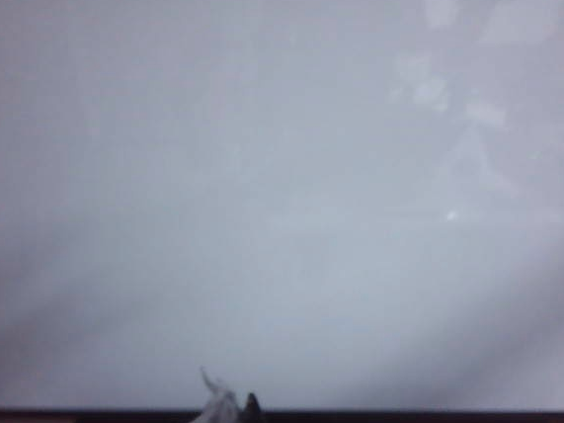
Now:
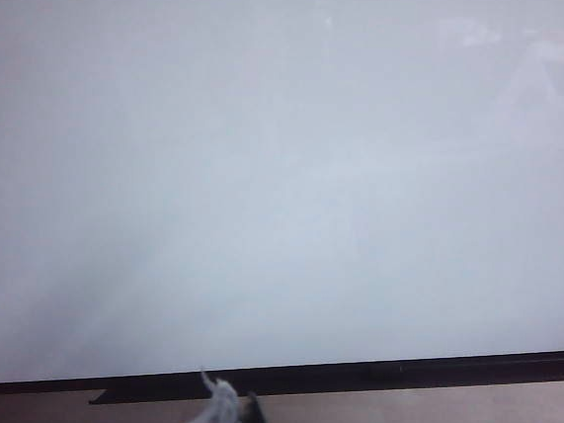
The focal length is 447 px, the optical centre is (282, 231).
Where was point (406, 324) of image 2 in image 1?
[339, 386]
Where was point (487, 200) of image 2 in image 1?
[408, 297]
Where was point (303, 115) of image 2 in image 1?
[273, 220]
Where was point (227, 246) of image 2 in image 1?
[198, 313]
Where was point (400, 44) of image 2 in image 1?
[352, 180]
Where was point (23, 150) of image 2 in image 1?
[26, 218]
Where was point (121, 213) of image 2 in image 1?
[108, 278]
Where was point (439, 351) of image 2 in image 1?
[363, 409]
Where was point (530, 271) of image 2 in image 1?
[437, 352]
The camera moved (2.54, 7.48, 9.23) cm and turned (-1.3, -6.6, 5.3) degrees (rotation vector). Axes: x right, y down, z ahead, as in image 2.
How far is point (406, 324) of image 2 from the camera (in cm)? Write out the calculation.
Match in image 1: (339, 386)
Lens distortion: small
Corrected for the turn = (339, 386) rotated by (1.3, 6.6, -5.3) degrees = (406, 370)
Shift in y = 370 - 324 = 46 px
Pixels from centre = 370 - 231 = 139 px
Depth = (focal length · move down - pixels from centre · move ahead) / shift = (447 · 7.48 - 139 · 9.23) / 46 = (3343.56 - 1282.97) / 46 = 2060.59 / 46 = 44.8 cm
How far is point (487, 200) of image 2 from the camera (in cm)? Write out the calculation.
Match in image 1: (408, 297)
Lens distortion: small
Corrected for the turn = (408, 297) rotated by (1.3, 6.6, -5.3) degrees = (471, 274)
Shift in y = 274 - 200 = 74 px
Pixels from centre = 274 - 231 = 43 px
Depth = (focal length · move down - pixels from centre · move ahead) / shift = (447 · 7.48 - 43 · 9.23) / 74 = (3343.56 - 396.89) / 74 = 2946.67 / 74 = 39.8 cm
